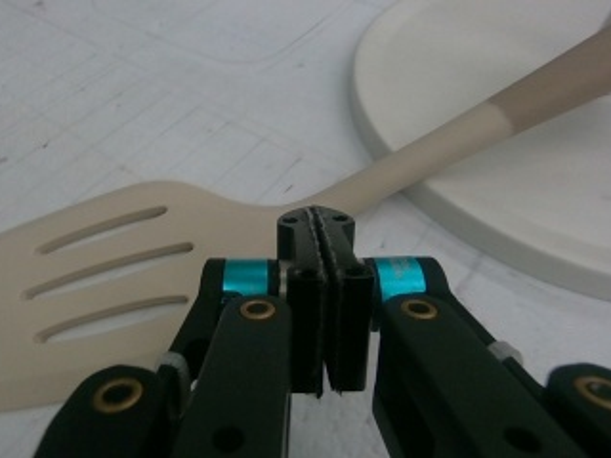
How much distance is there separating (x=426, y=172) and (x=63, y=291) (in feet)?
0.438

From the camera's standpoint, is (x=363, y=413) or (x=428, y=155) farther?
(x=428, y=155)

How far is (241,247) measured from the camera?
5.58 inches

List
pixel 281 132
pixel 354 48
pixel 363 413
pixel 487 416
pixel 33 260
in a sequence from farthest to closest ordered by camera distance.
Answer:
pixel 354 48, pixel 281 132, pixel 33 260, pixel 363 413, pixel 487 416

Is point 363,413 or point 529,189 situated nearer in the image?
point 363,413

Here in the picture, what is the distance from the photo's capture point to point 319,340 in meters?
0.078

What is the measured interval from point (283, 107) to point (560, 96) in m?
0.107

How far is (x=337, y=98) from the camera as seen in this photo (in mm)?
199

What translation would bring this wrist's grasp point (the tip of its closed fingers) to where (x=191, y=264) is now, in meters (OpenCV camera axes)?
(-0.038, 0.006, 0.029)

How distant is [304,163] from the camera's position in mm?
173

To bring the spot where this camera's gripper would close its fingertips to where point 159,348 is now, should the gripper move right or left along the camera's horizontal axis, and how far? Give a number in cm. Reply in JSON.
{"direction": "left", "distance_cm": 4.3}

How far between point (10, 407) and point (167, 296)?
0.054 m

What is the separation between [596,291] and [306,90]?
141 millimetres

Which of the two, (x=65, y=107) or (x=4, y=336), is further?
(x=65, y=107)

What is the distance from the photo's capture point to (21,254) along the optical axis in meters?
0.141

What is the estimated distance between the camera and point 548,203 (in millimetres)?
151

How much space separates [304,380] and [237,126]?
13.4cm

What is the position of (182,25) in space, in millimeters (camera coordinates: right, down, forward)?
(-72, -119, 235)

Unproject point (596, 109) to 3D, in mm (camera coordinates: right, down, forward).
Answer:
(120, -49, 182)

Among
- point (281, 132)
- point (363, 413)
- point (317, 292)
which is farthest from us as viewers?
point (281, 132)

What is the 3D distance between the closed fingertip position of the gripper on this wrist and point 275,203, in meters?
0.051

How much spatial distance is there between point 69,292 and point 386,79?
0.156m

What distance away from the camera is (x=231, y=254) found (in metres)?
0.139

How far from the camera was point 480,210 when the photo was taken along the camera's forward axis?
14.8 centimetres

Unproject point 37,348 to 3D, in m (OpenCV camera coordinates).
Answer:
(-0.084, 0.037, 0.122)

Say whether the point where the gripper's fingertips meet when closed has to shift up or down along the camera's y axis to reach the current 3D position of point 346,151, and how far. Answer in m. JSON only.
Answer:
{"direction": "up", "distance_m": 0.039}

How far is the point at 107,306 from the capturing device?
0.430 ft
